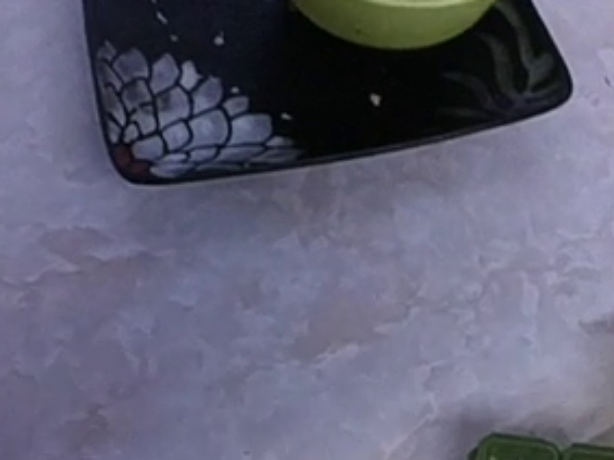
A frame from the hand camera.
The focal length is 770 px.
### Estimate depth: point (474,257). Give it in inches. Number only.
11.7

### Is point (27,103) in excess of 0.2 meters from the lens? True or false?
True

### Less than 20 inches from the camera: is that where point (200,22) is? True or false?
True

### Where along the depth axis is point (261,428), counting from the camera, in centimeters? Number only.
26.1

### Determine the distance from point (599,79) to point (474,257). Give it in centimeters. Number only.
12.3

